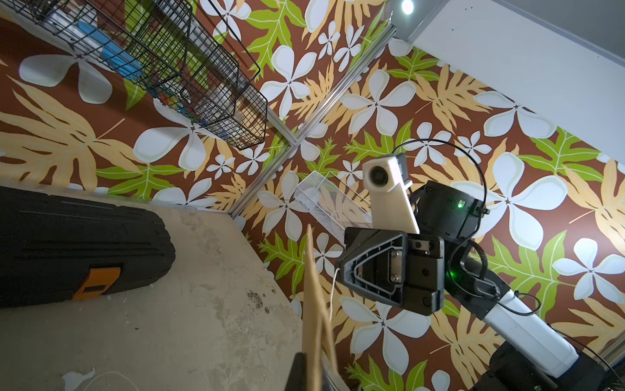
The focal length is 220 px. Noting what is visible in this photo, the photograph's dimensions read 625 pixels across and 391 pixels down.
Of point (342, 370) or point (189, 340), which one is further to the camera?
point (342, 370)

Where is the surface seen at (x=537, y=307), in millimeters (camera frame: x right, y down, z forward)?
(561, 265, 542)

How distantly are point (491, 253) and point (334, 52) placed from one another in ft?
2.430

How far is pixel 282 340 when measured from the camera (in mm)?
567

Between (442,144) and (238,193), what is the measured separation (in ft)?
2.451

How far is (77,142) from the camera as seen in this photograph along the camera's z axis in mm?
410

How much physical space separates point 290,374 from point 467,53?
3.268 feet

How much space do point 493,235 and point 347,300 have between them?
468mm

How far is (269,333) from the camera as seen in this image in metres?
0.547

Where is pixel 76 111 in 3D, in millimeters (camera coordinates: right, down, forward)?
(-409, -134, 381)

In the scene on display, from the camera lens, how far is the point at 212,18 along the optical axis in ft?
1.381

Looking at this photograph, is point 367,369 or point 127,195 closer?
point 127,195

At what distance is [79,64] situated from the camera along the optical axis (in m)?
0.347

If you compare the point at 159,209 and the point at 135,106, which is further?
the point at 159,209

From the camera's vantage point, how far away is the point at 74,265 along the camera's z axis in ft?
0.914

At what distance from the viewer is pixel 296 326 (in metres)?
0.653

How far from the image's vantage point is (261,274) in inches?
28.29
